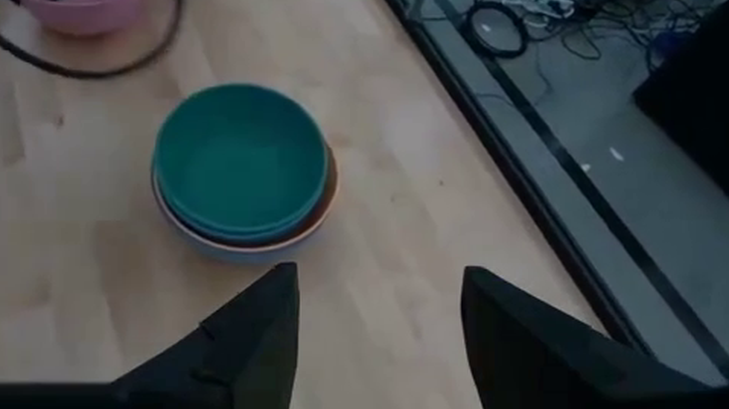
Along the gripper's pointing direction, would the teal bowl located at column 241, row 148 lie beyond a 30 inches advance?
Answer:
No
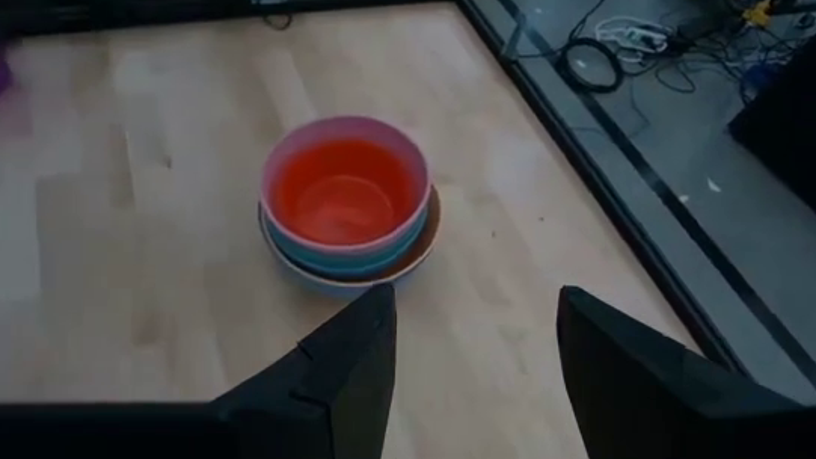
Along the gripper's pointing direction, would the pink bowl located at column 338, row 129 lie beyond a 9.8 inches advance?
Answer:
Yes
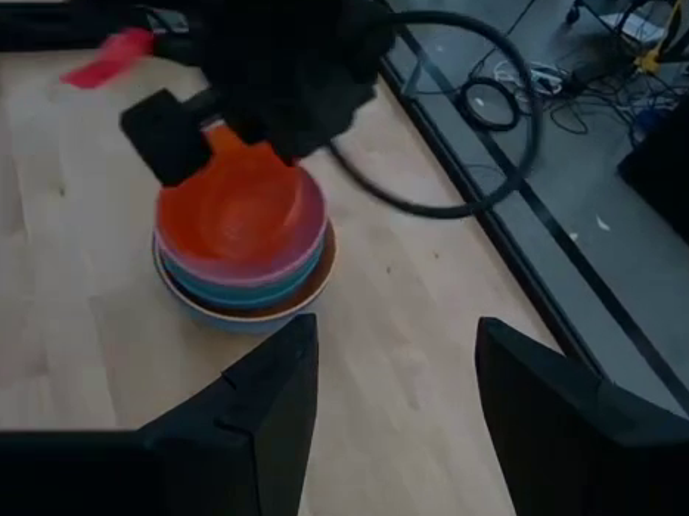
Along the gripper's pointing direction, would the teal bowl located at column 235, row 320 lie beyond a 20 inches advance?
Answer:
No
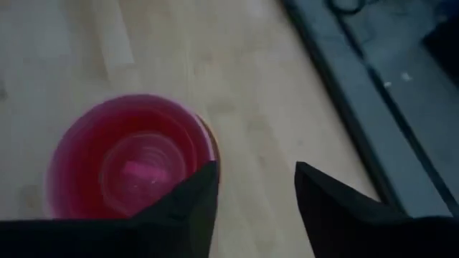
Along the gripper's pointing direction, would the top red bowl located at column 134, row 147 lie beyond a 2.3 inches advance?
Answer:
Yes
